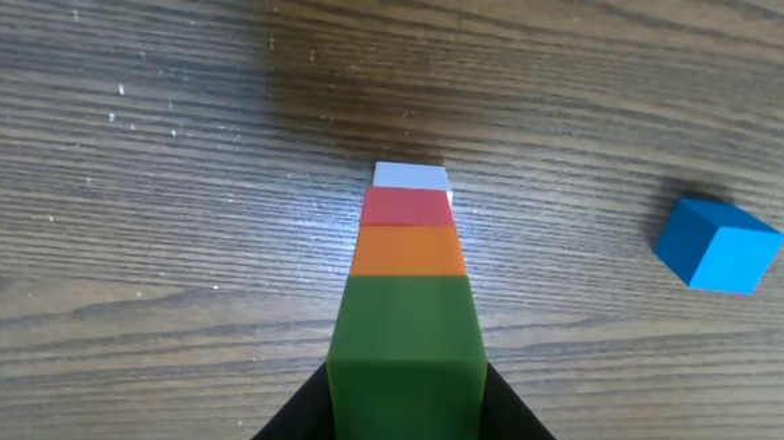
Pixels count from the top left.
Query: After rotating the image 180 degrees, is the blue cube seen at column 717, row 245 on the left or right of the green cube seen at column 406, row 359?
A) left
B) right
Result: A
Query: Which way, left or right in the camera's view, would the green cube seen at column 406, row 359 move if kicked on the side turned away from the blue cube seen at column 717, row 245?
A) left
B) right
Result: B
